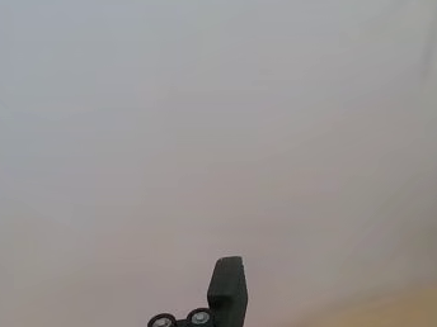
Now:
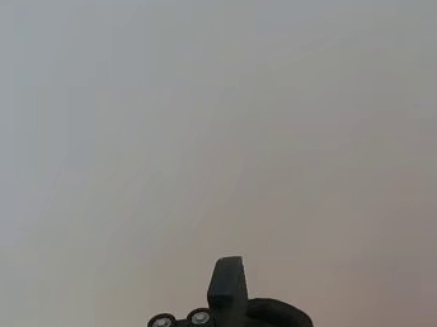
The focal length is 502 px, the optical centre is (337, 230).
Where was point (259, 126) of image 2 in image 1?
out of view
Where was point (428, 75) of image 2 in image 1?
[126, 57]
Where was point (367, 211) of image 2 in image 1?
[64, 223]
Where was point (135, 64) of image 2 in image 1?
out of view
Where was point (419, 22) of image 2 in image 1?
out of view
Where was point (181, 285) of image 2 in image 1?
out of view
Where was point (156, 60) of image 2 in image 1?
out of view
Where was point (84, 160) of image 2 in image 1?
out of view
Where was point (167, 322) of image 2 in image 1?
on the gripper
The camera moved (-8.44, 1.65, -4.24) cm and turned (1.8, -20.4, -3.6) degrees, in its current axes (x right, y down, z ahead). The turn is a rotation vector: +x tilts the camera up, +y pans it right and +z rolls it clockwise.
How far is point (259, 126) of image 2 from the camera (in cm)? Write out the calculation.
Match in image 1: out of view, so can't triangulate
Estimated depth: about 39.1 cm
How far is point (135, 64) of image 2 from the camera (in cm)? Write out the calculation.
Match in image 1: out of view, so can't triangulate
Estimated depth: about 35.8 cm
